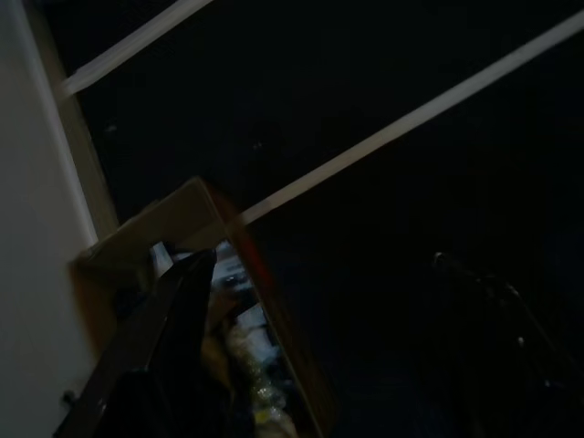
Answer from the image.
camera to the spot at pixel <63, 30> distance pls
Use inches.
31 inches, roughly.

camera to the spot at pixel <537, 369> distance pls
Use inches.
3 inches, roughly.

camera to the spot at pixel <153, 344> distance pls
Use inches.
3 inches, roughly.

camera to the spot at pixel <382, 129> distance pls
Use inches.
21 inches, roughly.

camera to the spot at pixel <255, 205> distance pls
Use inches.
23 inches, roughly.

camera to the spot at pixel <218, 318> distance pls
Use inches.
19 inches, roughly.

